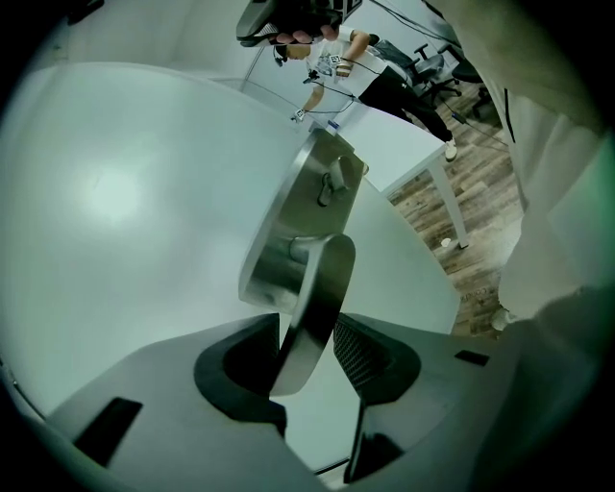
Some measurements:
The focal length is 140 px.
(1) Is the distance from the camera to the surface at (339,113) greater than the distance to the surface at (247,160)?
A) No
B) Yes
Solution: B
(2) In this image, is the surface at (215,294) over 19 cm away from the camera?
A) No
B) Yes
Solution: B
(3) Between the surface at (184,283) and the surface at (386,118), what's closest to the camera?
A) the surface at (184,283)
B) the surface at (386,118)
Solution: A
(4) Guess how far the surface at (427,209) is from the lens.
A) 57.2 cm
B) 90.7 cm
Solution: B
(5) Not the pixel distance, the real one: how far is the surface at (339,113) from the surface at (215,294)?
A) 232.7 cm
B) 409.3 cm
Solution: A
